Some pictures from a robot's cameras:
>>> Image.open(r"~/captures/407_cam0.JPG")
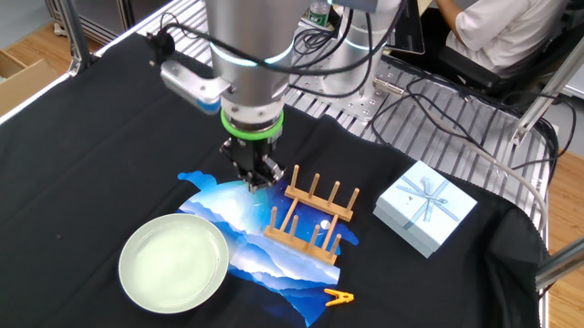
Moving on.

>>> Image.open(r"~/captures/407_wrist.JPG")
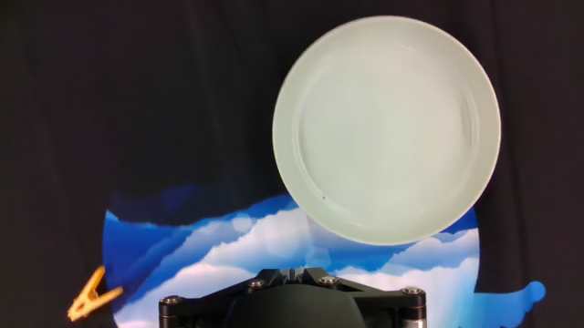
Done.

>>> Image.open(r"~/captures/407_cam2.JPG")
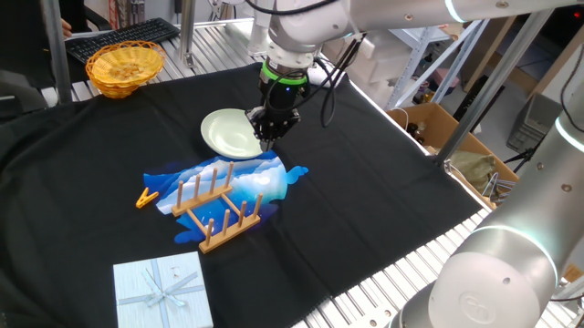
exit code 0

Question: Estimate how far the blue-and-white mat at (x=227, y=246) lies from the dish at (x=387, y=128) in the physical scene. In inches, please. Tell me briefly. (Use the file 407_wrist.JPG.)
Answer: Estimated: 7.5 inches.

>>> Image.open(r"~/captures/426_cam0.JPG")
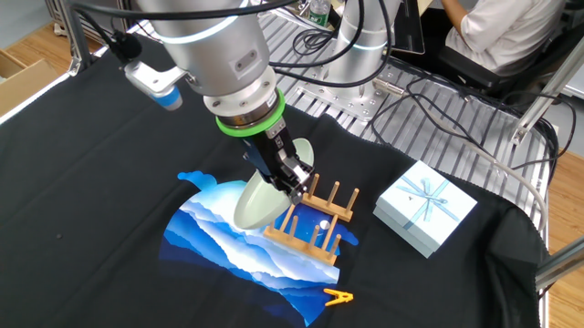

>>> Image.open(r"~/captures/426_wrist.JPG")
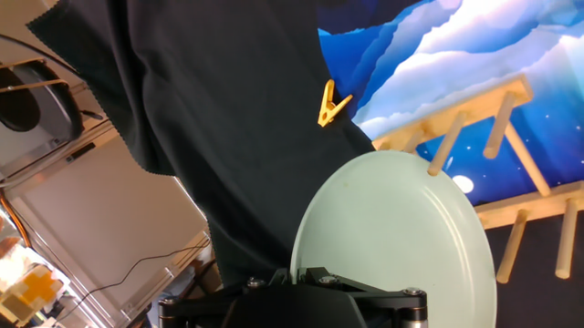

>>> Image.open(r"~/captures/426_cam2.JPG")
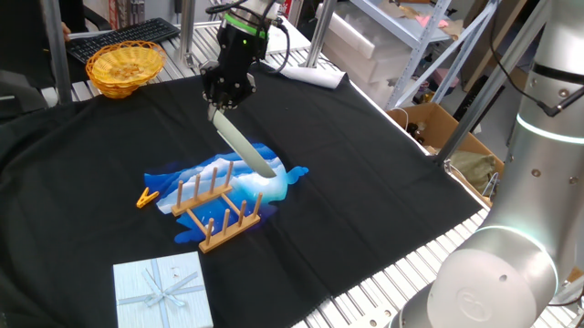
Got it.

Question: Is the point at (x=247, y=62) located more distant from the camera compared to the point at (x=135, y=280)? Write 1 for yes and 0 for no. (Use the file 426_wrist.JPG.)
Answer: 0

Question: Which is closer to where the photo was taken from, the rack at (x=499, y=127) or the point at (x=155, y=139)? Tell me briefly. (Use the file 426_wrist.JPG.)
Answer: The rack at (x=499, y=127) is in front.

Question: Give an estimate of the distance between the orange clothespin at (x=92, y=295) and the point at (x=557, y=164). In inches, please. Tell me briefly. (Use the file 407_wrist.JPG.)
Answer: About 18.1 inches apart.

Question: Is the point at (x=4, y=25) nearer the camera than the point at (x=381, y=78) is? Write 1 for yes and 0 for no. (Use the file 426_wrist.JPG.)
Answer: 0

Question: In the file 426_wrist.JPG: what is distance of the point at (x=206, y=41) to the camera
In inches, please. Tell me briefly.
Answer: It's 20.2 inches away.

